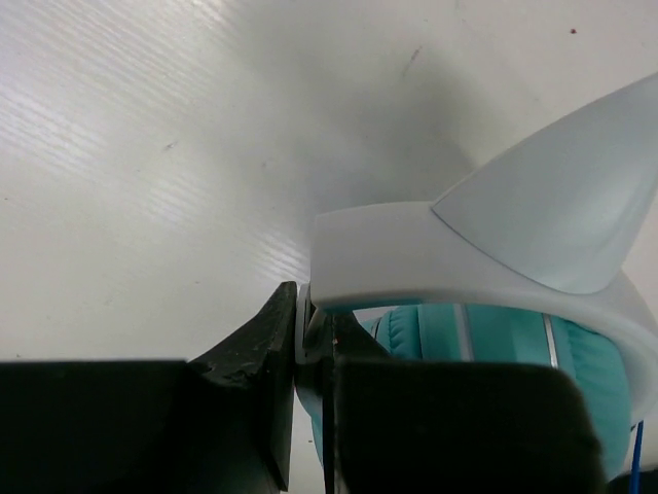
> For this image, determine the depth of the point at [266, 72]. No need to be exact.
0.20 metres
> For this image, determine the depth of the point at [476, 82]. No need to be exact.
0.22 metres
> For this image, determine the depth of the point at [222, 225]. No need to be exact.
0.24 metres
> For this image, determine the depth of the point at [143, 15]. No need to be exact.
0.18 metres
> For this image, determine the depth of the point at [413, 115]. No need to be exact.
0.22 metres
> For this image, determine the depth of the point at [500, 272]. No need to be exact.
0.09 metres
